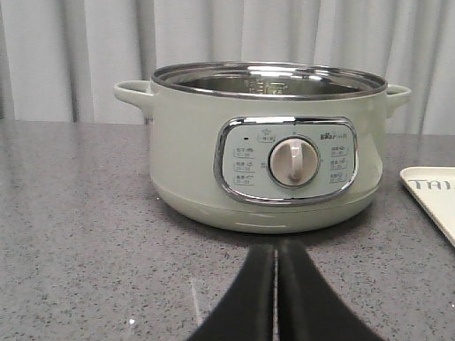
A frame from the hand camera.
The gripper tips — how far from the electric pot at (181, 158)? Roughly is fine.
0.27 metres
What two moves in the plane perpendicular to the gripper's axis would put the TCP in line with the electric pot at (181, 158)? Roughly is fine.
left: 0.08 metres, then down: 0.07 metres
